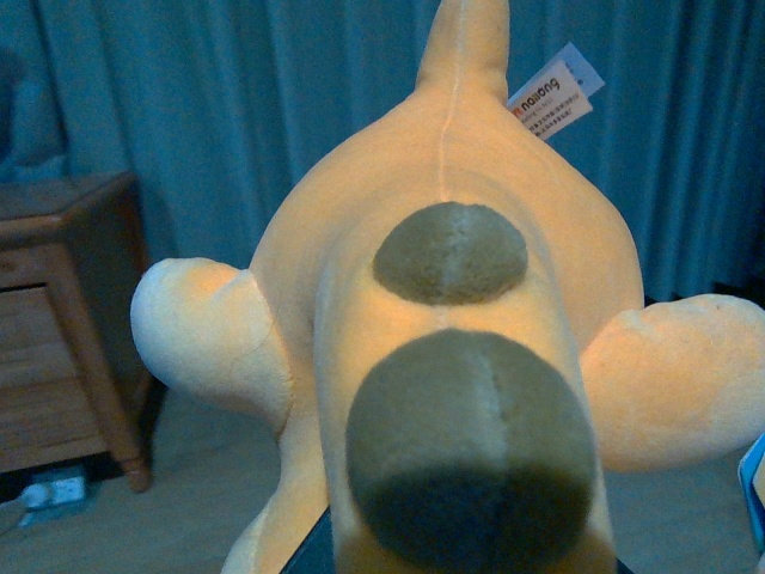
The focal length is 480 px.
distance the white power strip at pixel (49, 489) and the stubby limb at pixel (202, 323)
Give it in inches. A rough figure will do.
Roughly 37 in.
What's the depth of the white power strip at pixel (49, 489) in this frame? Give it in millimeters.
Somewhere near 821 mm.
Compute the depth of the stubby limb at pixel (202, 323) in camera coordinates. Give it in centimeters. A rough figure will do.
It's about 12 cm away.
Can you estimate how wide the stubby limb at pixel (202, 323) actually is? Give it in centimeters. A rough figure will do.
Probably around 4 cm.
